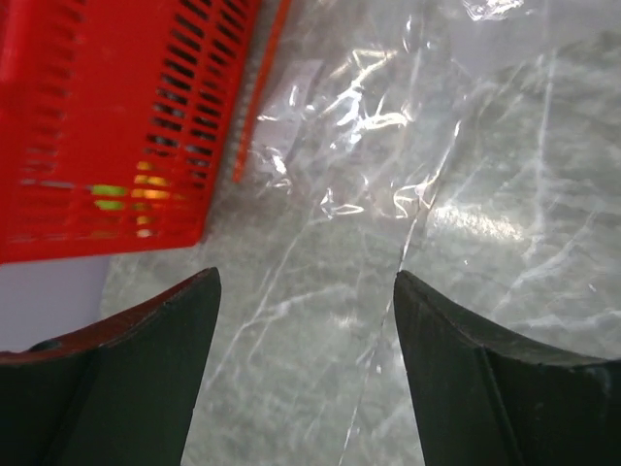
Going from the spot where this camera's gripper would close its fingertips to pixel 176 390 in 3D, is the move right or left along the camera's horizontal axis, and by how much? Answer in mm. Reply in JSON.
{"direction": "left", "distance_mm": 34}

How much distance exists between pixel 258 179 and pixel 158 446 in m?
0.371

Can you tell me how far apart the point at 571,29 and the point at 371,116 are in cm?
16.4

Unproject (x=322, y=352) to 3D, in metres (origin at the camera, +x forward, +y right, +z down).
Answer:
(0.372, 0.005, 0.119)

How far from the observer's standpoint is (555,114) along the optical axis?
270 millimetres

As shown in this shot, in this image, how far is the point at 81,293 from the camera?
65.1 centimetres

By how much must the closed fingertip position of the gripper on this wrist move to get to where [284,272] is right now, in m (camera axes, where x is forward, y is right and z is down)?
(0.261, -0.030, 0.026)

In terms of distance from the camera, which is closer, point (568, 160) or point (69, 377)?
point (69, 377)

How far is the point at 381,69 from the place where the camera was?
0.359 meters

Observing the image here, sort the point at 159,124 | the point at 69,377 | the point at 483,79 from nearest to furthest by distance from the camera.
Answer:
the point at 69,377 < the point at 483,79 < the point at 159,124

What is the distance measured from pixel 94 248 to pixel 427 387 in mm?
368

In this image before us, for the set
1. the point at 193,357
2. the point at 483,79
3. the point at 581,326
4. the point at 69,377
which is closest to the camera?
the point at 69,377

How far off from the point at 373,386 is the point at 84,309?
1.835 ft

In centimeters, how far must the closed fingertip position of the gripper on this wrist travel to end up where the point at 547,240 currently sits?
20.5

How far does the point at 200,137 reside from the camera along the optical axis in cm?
47.5

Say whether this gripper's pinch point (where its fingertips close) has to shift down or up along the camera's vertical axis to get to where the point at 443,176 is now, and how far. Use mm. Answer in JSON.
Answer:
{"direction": "up", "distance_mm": 64}

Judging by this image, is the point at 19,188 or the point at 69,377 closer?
the point at 69,377

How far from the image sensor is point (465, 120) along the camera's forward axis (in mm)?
308

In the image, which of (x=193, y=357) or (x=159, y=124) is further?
(x=159, y=124)

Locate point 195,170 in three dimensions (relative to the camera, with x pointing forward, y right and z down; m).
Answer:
(0.454, -0.146, -0.072)

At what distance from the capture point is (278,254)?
41.7 cm

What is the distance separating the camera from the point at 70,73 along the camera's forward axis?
312mm

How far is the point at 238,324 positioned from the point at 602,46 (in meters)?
0.417

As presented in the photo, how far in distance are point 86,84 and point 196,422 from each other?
0.402 metres

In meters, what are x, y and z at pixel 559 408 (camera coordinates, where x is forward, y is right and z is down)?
(0.050, 0.032, 0.024)

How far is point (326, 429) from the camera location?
0.363 m

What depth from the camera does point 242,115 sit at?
47.2cm
